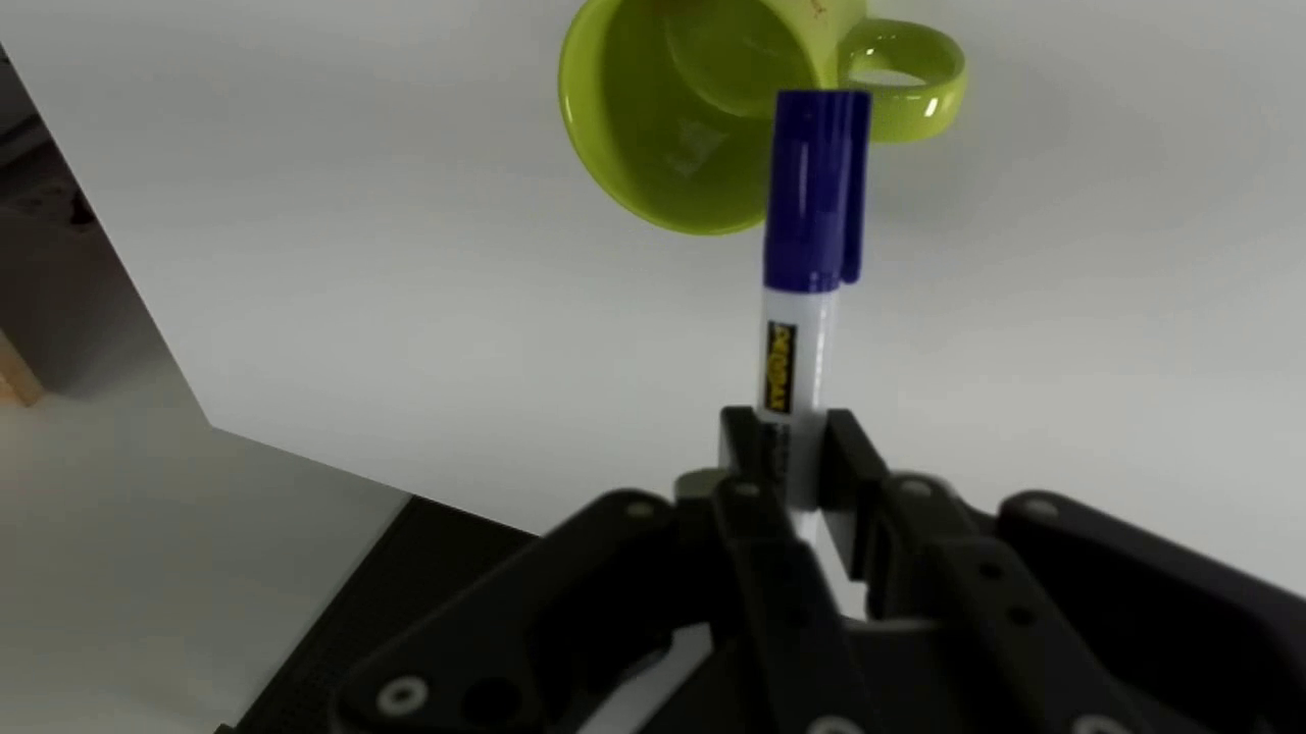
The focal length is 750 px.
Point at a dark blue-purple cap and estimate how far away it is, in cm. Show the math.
Position in the image: (822, 118)
Endpoints: (810, 292), (822, 91)
Size in the image = √((822 − 810)² + (292 − 91)²) = 201 px
Real size ≈ 3.7 cm
Distance from the camera = focal length × real size ÷ size in the image = 750 × 3.7 ÷ 201 = 13.8 cm
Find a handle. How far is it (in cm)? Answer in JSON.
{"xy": [900, 47], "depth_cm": 26.1}
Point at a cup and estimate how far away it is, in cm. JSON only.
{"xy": [677, 67], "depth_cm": 30.7}
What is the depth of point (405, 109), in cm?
38.3
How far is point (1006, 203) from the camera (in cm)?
30.9
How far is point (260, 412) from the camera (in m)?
0.64
